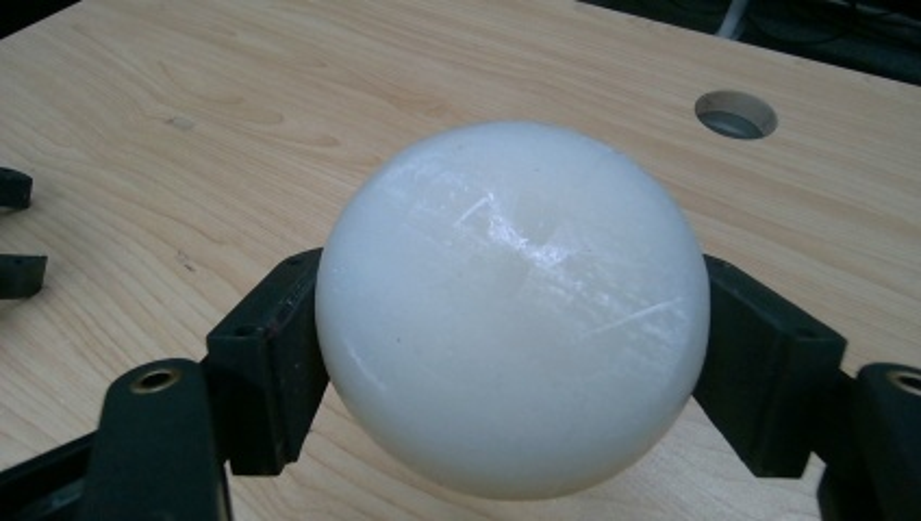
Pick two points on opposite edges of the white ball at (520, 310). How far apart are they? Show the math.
Physical span ≈ 6.2 cm
Endpoints: (318, 310), (707, 310)
Span in pixels = 707 - 318 = 389 px
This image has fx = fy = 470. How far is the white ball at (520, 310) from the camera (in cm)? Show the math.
Depth = focal length * physical span / span in pixels = 470 * 6.2 / 389 = 7.5 cm
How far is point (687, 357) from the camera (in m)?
0.07
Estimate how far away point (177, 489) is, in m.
0.05
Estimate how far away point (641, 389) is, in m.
0.07
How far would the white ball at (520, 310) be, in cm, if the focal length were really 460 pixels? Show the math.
Depth = focal length * physical span / span in pixels = 460 * 6.2 / 389 = 7.3 cm
